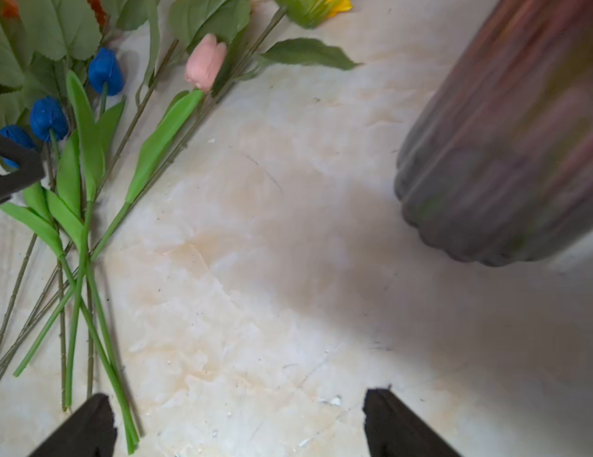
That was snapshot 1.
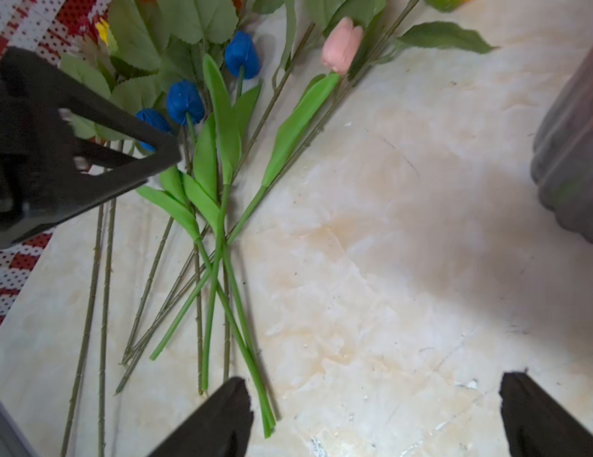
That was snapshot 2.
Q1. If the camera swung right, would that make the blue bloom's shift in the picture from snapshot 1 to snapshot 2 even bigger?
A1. No.

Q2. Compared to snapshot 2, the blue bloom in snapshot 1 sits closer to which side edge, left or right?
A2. Left.

